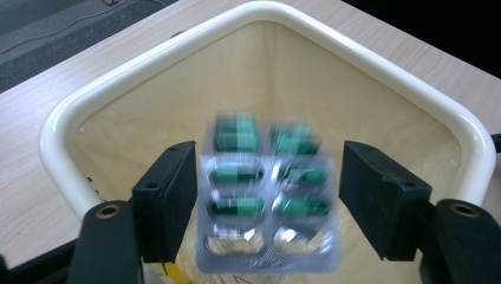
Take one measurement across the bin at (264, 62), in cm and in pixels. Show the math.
Physical size ~ 18.4 cm
Opposite edges: (51, 114), (450, 100)
Size in the image = sqrt((450 - 51)**2 + (114 - 100)**2) = 399 px
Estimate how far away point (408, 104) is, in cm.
14.2
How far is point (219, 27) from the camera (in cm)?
14.9
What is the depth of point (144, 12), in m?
1.408
